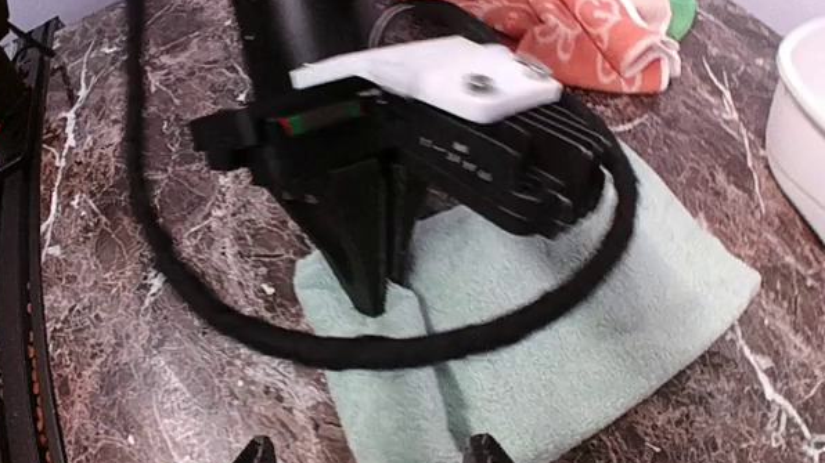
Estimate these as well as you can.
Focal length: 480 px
1. If the towel at (583, 15) were pushed directly away from the centre of the photo, which way would it move in the image, right or left?
right
2. To centre the towel at (583, 15) in view, should the wrist camera pan right or left?
right
